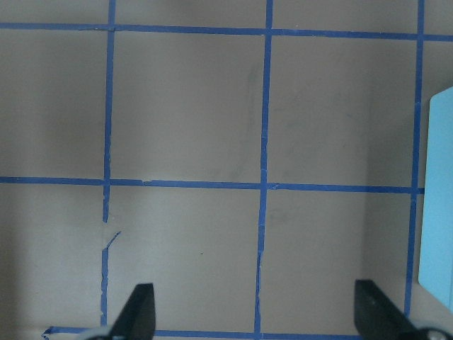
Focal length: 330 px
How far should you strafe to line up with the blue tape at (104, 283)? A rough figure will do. Close to 8 in left.
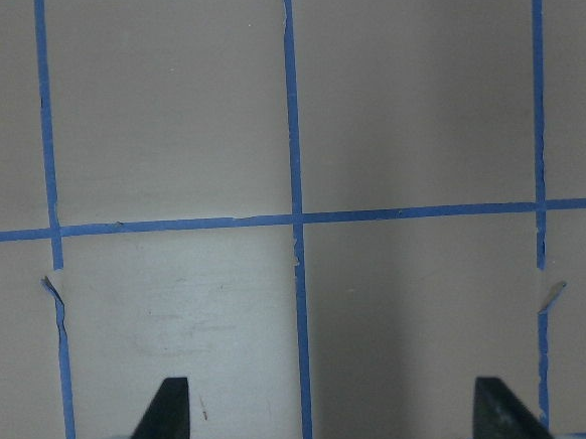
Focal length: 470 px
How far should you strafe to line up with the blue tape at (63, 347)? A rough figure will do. Close to 10 in left.
